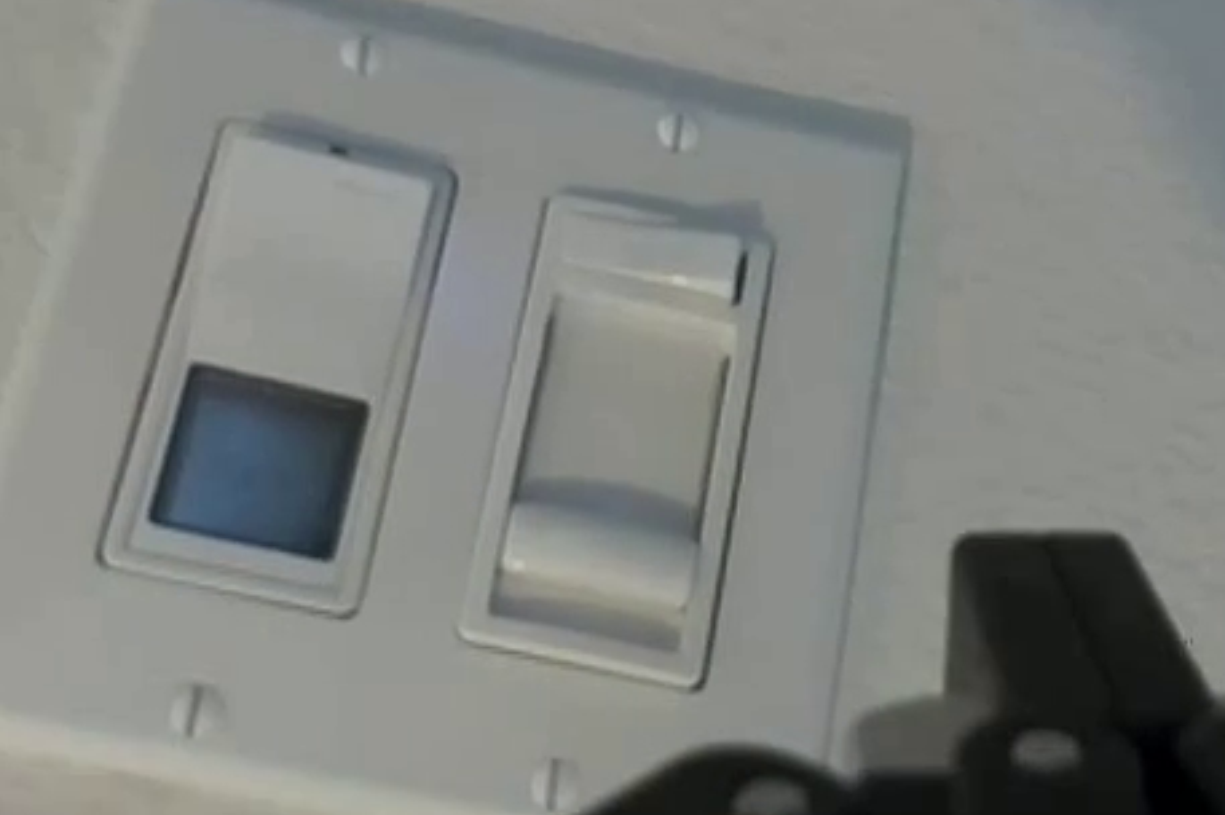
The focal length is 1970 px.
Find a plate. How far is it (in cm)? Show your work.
Position in the image: (465, 368)
Endpoints: (26, 336), (862, 515)
Apparent span = sqrt((862 - 26)**2 + (515 - 336)**2) = 855 px
Physical span ~ 11.5 cm
Depth = focal length * physical span / apparent span = 1970 * 11.5 / 855 = 26.5 cm
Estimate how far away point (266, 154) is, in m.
0.272
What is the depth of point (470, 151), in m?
0.279
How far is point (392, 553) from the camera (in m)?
0.256
